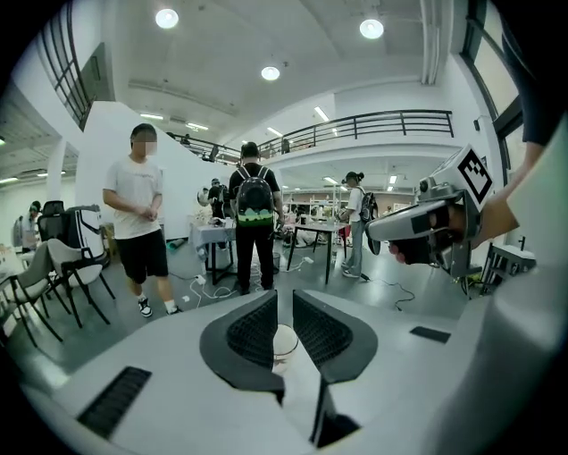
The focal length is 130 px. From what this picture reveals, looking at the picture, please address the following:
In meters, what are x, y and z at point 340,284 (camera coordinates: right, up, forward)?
(0.904, -0.920, 1.979)

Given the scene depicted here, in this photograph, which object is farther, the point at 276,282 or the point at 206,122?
the point at 206,122

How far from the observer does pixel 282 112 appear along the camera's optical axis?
5454mm

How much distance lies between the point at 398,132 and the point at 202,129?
35.139ft

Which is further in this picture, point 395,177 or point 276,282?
point 395,177

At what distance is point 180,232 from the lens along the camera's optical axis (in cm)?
358.2

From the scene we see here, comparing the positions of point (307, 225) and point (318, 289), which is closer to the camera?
point (318, 289)

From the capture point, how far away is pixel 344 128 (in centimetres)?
376.4

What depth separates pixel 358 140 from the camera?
3.16 meters

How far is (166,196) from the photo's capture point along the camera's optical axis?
10.107ft

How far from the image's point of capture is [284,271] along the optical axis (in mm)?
2477

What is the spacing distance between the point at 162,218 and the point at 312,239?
4539 mm

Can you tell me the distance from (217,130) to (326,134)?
7925 millimetres

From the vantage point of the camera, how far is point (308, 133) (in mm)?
4724

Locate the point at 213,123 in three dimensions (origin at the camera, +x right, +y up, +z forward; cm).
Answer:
(-464.8, 674.2, 691.5)

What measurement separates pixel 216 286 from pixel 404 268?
3.64 m

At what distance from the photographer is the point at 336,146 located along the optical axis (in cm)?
356.9
